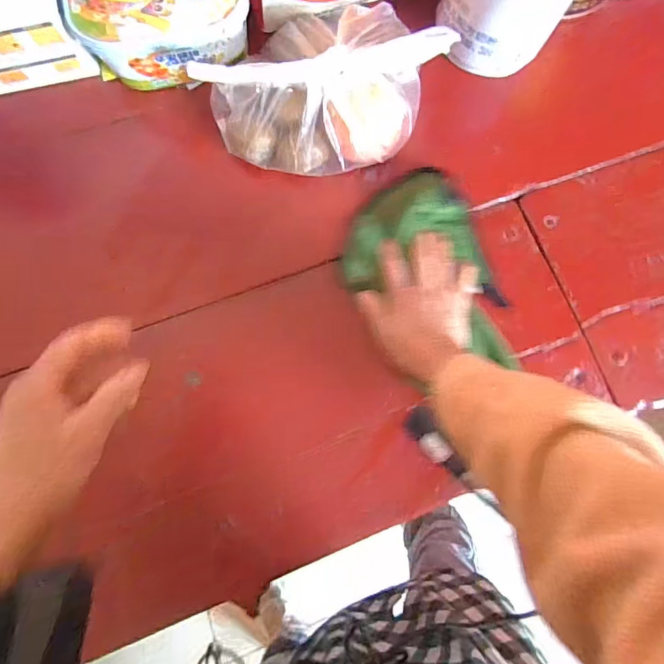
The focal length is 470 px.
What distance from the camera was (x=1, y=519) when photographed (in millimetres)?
290

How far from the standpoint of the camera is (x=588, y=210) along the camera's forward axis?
1.702 ft

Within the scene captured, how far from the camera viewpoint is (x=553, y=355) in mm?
497

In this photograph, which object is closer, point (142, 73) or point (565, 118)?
point (142, 73)

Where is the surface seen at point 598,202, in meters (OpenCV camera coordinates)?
(0.314, -0.154, 0.520)

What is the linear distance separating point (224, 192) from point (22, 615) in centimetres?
39.7

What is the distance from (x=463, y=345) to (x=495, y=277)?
0.096m

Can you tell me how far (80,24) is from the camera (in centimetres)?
45.7

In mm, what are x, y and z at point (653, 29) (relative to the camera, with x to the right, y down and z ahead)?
(451, -423, 579)

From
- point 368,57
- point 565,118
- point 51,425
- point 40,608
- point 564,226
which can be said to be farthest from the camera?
point 565,118

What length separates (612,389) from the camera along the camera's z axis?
499 mm

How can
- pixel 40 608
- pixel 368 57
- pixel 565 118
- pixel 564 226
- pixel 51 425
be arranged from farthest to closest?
1. pixel 565 118
2. pixel 564 226
3. pixel 368 57
4. pixel 51 425
5. pixel 40 608

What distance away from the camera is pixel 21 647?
0.877ft

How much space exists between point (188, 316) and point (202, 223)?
106 millimetres

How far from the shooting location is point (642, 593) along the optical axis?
23.0 centimetres

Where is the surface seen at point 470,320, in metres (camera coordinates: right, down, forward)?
(0.145, -0.015, 0.488)

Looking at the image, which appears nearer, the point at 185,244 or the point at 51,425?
the point at 51,425

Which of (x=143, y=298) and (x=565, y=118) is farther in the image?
(x=565, y=118)

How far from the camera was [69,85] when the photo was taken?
55.2 centimetres

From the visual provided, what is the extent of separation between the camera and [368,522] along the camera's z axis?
49.4cm

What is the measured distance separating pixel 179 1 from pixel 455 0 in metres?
0.292

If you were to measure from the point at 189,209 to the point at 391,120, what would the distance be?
9.65 inches

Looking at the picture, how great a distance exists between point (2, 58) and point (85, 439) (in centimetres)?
44.2
